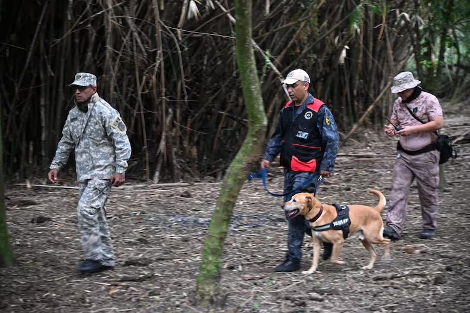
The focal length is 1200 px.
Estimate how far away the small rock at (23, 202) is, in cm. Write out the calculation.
Edges: (9, 203), (37, 203)
Physical size ≈ 31.2 cm
Size in the image = 37 − 9 = 28 px
Distance = focal length × physical size / size in the image = 1200 × 31.2 / 28 = 1337.1 cm
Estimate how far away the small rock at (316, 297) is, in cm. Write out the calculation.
Edges: (308, 295), (323, 297)
Physical size ≈ 10.5 cm
Size in the image = √((323 − 308)² + (297 − 295)²) = 15 px
Distance = focal length × physical size / size in the image = 1200 × 10.5 / 15 = 840.0 cm
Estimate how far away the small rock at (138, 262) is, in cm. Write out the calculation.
Edges: (124, 262), (152, 262)
Physical size ≈ 23.1 cm
Size in the image = 152 − 124 = 28 px
Distance = focal length × physical size / size in the image = 1200 × 23.1 / 28 = 990.0 cm
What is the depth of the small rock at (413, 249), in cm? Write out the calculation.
Edges: (402, 249), (426, 250)
Physical size ≈ 20.6 cm
Size in the image = √((426 − 402)² + (250 − 249)²) = 24 px
Distance = focal length × physical size / size in the image = 1200 × 20.6 / 24 = 1030.0 cm
